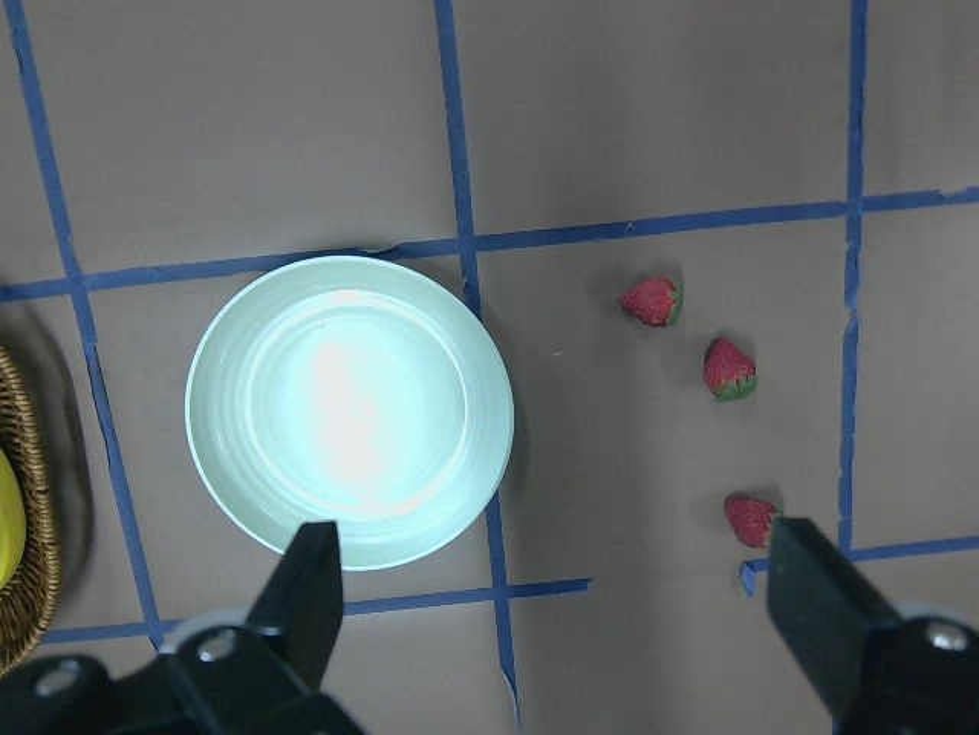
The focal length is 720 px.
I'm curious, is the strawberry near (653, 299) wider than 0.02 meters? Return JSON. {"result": true}
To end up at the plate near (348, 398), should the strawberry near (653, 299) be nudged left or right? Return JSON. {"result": "left"}
